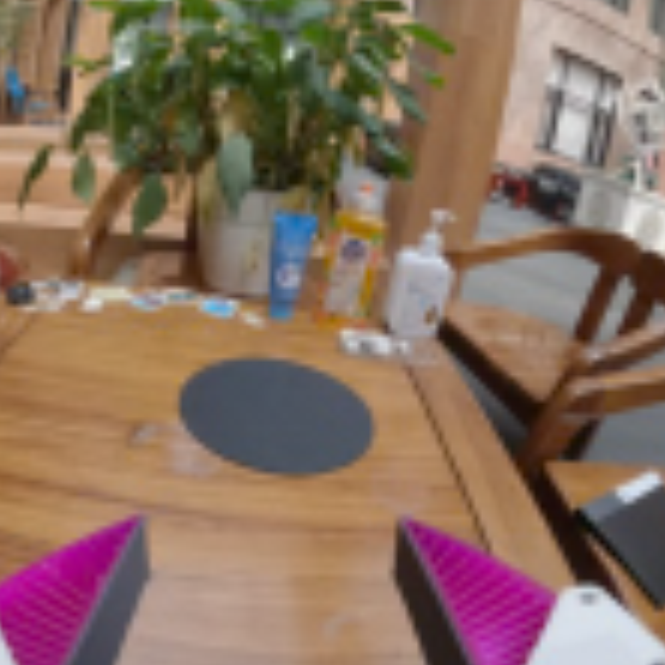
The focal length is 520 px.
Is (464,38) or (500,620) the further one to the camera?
(464,38)

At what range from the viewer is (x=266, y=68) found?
42.20 inches

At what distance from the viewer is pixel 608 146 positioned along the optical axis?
6852 mm

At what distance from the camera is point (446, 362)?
29.70 inches

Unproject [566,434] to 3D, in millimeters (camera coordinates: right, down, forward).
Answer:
(421, 178, 857)

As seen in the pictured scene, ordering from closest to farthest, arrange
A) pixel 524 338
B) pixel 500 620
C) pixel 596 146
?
pixel 500 620, pixel 524 338, pixel 596 146

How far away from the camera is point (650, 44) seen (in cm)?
588.8

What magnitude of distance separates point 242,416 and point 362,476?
0.458 feet

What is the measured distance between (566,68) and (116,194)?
7.317m

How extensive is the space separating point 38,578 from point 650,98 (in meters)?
6.914

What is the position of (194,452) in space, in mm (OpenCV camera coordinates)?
(-127, 113, 471)

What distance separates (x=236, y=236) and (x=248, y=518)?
0.835m

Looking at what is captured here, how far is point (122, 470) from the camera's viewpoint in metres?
0.424

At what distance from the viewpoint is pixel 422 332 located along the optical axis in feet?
2.647

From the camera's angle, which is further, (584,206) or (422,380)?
(584,206)

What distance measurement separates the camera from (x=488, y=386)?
4.010 ft

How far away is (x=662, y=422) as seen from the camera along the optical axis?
6.605ft

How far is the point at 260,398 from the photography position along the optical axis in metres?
0.577

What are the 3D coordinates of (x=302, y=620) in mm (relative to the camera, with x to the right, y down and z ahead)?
(-16, 204, 333)

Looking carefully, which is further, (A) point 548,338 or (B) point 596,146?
(B) point 596,146

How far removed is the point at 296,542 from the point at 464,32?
1750 mm

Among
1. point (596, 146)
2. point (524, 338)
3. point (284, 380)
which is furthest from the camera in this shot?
point (596, 146)

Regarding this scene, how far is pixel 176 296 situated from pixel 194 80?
0.524 m
